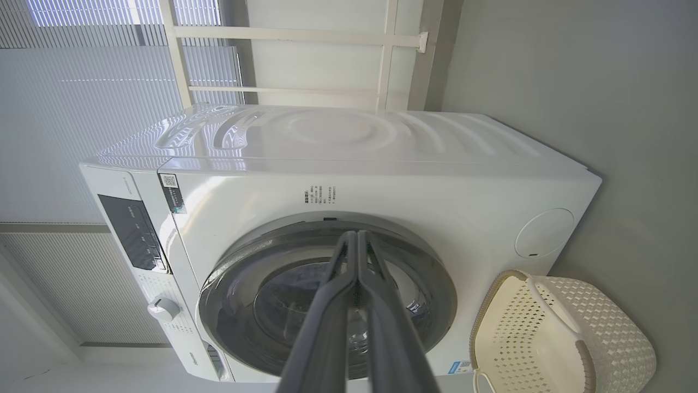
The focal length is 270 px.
From the camera, how far is the spot at (146, 164)?
Approximately 35.9 cm
I'd like the distance from the camera to the spot at (295, 237).
Approximately 36.8 cm
What is the distance between the camera and the spot at (647, 170)?
Approximately 36.2 cm
